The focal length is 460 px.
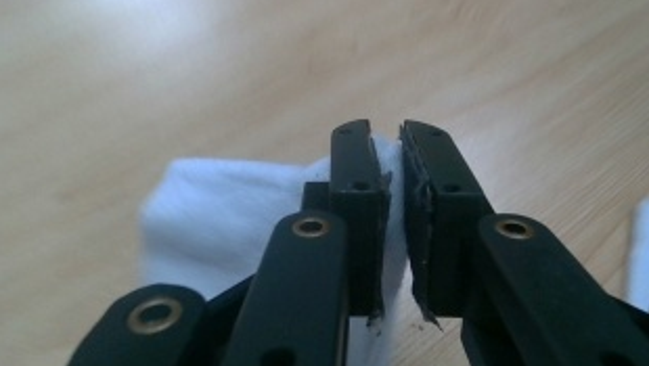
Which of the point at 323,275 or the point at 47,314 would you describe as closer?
the point at 323,275

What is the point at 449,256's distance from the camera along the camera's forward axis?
0.275ft

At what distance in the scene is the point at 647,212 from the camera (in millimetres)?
185

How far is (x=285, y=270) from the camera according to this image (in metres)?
0.068

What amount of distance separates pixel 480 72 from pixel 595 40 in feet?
0.255

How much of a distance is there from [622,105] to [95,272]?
0.259 m

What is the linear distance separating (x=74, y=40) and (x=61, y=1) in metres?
0.032

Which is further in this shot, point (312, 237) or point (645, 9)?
point (645, 9)

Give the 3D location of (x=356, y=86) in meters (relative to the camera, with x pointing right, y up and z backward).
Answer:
(0.017, 0.049, -0.228)

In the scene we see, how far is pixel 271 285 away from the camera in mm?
65

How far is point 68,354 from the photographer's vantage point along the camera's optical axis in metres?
0.167

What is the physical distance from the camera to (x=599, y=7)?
0.262 meters

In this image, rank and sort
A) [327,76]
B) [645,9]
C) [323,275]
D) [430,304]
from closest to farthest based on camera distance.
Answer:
[323,275]
[430,304]
[327,76]
[645,9]

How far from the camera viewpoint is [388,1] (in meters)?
0.260

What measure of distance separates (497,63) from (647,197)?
9.9 centimetres

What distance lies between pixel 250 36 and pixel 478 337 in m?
0.206

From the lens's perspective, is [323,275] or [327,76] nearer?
[323,275]

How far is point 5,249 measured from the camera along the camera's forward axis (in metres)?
0.185

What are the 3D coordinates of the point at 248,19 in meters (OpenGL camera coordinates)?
(-0.041, 0.089, -0.249)

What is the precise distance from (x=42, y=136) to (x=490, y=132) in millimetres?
207

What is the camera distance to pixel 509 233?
75mm

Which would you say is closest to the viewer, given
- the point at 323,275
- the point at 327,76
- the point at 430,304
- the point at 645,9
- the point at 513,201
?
the point at 323,275

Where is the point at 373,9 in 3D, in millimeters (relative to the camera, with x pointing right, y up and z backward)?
(28, 99, -256)
